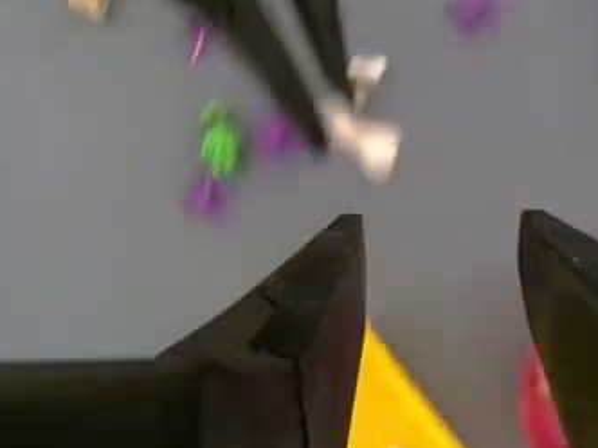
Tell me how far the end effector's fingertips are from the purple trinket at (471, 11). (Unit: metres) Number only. 0.222
